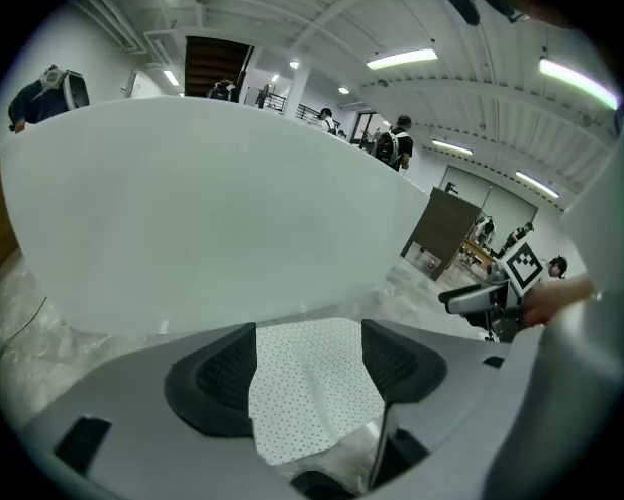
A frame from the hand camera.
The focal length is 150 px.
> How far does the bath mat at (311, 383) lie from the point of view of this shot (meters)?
About 0.360 meters.
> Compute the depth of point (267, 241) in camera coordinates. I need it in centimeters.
Its depth is about 33.0 centimeters.
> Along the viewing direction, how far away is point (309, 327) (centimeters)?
Roughly 53.3 centimeters.
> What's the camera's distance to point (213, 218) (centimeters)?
That's 24.5 centimeters.
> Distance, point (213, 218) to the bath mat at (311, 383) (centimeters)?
Somewhere around 49.5 centimeters.
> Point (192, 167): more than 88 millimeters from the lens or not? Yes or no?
Yes
